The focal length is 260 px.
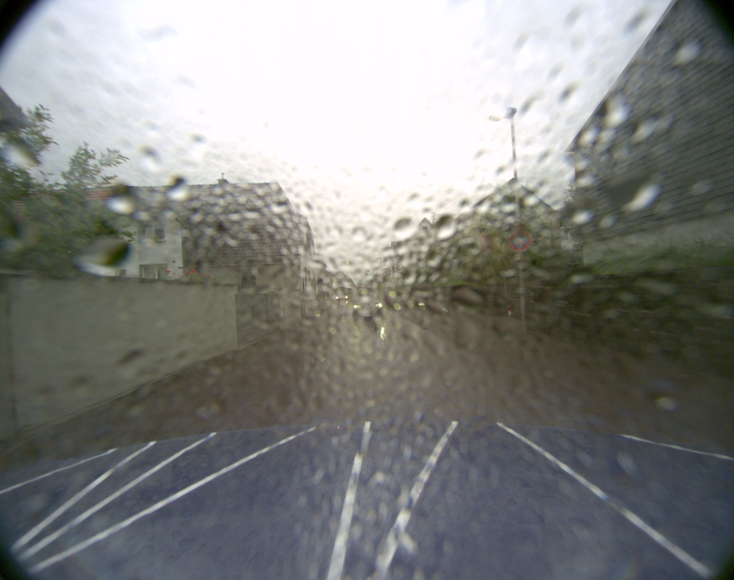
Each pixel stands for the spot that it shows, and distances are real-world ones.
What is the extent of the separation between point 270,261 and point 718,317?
47.0 feet

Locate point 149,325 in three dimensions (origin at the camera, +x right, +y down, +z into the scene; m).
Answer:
(-3.79, 0.56, 4.47)

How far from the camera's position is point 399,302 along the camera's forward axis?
90.9ft

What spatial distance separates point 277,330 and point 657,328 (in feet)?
35.1

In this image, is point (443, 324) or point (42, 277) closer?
point (42, 277)

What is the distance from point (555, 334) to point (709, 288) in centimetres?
304

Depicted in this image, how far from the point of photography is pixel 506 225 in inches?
281

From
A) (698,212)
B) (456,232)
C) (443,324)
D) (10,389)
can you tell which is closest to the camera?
(10,389)

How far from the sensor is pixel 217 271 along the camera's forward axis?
47.2 feet

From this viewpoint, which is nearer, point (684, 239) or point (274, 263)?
point (684, 239)

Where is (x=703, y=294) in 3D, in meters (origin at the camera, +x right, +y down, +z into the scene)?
(4.63, 0.02, 3.56)

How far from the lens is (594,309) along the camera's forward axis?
5291 mm

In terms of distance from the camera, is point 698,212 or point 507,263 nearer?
point 698,212

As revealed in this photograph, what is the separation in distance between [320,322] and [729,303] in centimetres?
1279

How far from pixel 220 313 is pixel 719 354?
896 cm

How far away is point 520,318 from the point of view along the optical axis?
6.51m

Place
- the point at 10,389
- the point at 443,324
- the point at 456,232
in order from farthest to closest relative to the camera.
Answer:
the point at 456,232
the point at 443,324
the point at 10,389

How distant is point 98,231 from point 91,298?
1646mm

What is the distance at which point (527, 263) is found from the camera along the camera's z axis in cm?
1242

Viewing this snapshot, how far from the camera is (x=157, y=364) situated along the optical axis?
180 inches

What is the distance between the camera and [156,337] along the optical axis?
15.1 ft

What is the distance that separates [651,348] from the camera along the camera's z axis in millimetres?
4100

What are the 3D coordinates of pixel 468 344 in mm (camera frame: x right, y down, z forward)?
(2655, 1383, 6868)
